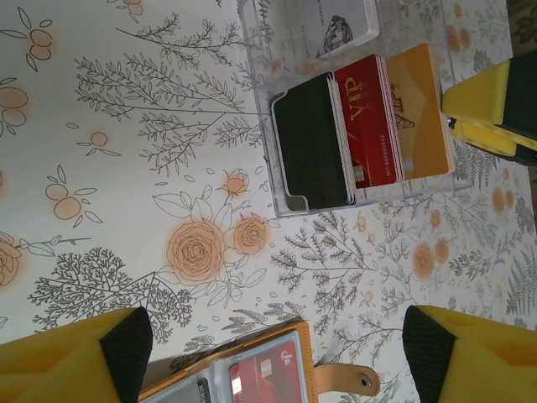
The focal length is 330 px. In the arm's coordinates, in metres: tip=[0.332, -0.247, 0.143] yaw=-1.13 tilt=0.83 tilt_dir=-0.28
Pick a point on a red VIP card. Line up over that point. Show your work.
Red VIP card: at (367, 122)
Where the gripper would land: (154, 284)
Offset right in the picture ≈ 0.116 m
Offset up in the picture ≈ 0.102 m
Picture right, in the arm's axes = (cos(yaw), sin(yaw)) = (cos(-1.13), sin(-1.13)) = (0.427, -0.904)
Picture up, in the arm's axes = (-sin(yaw), cos(yaw)) = (0.904, 0.427)
Move = offset right × picture right + offset up × picture up = 0.116 × (0.427, -0.904) + 0.102 × (0.904, 0.427) = (0.142, -0.061) m
New position = tip + move = (0.332, -0.247) + (0.142, -0.061) = (0.474, -0.308) m
Length of the move = √(0.142² + (-0.061)²) = 0.155 m
Lined up to begin with (within 0.02 m)? 0.155 ≥ 0.02, so no
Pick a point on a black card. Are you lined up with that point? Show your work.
Black card: at (310, 143)
Where the gripper would land: (154, 284)
Offset right in the picture ≈ 0.094 m
Offset up in the picture ≈ 0.093 m
Picture right, in the arm's axes = (cos(yaw), sin(yaw)) = (cos(-1.13), sin(-1.13)) = (0.427, -0.904)
Picture up, in the arm's axes = (-sin(yaw), cos(yaw)) = (0.904, 0.427)
Move = offset right × picture right + offset up × picture up = 0.094 × (0.427, -0.904) + 0.093 × (0.904, 0.427) = (0.124, -0.045) m
New position = tip + move = (0.332, -0.247) + (0.124, -0.045) = (0.456, -0.292) m
Length of the move = √(0.124² + (-0.045)²) = 0.132 m
Lined up (within 0.02 m)? 0.132 ≥ 0.02, so no
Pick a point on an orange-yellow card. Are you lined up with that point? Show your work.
Orange-yellow card: at (421, 104)
Where the gripper would land: (154, 284)
Offset right in the picture ≈ 0.140 m
Offset up in the picture ≈ 0.112 m
Picture right, in the arm's axes = (cos(yaw), sin(yaw)) = (cos(-1.13), sin(-1.13)) = (0.427, -0.904)
Picture up, in the arm's axes = (-sin(yaw), cos(yaw)) = (0.904, 0.427)
Move = offset right × picture right + offset up × picture up = 0.140 × (0.427, -0.904) + 0.112 × (0.904, 0.427) = (0.161, -0.079) m
New position = tip + move = (0.332, -0.247) + (0.161, -0.079) = (0.493, -0.326) m
Length of the move = √(0.161² + (-0.079)²) = 0.179 m
Lined up (within 0.02 m)? 0.179 ≥ 0.02, so no
